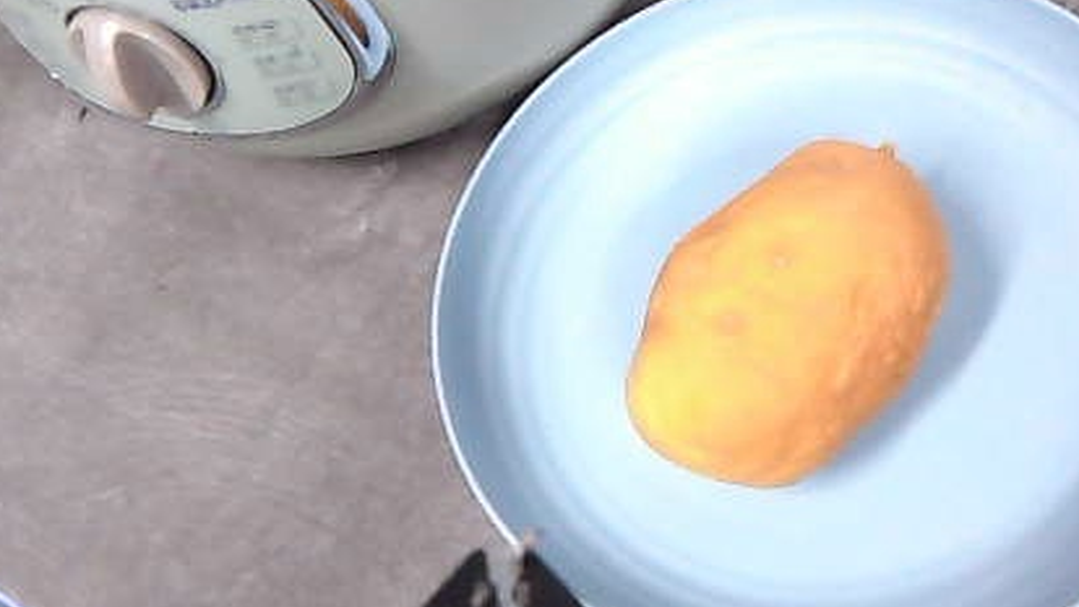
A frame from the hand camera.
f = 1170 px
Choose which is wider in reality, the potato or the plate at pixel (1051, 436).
The plate
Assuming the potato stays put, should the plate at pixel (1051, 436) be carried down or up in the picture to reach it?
Up
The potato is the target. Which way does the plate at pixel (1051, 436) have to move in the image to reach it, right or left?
Left
